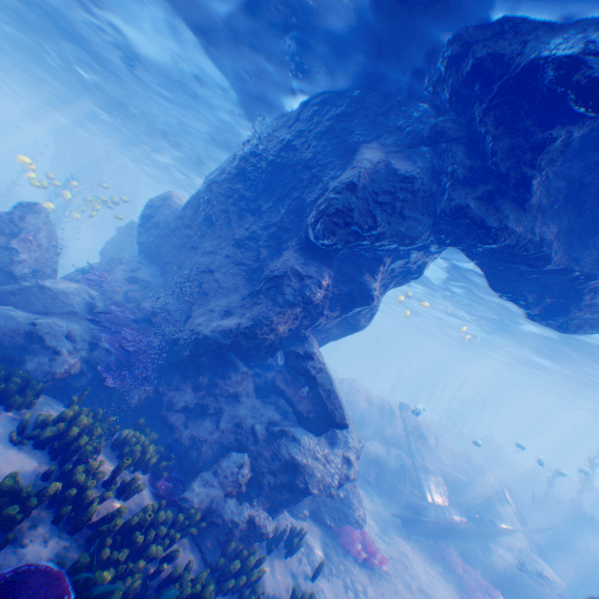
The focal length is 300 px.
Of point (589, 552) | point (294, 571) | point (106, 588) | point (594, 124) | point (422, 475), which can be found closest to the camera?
point (106, 588)

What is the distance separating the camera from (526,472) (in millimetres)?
30580

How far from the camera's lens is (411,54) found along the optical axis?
725 cm

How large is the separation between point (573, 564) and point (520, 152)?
84.3 ft

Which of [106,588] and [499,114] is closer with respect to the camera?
[106,588]

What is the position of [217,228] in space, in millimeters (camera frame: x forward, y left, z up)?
(12245, 3304, 2850)

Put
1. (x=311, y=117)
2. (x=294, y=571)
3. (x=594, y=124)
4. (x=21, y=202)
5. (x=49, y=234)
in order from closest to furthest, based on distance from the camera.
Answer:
(x=594, y=124)
(x=294, y=571)
(x=311, y=117)
(x=21, y=202)
(x=49, y=234)

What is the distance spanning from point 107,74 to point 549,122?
2070 centimetres

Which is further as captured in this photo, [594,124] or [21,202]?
[21,202]

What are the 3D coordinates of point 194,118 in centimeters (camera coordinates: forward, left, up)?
(1651, 569, 981)

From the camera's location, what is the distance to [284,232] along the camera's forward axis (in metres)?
10.6

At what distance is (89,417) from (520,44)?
1107 cm

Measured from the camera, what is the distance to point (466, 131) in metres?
7.10

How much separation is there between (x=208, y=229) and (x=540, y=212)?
1103 cm

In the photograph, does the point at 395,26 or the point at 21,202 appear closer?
the point at 395,26

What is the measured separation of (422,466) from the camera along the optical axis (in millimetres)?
17419

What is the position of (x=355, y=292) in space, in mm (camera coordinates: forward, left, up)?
(10214, -1869, 243)

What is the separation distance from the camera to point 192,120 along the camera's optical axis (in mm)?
16860

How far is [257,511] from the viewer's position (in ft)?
23.5

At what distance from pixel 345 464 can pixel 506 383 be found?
227 feet

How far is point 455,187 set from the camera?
7577mm

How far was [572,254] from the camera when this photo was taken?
7.69 m

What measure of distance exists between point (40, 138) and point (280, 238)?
2992 inches
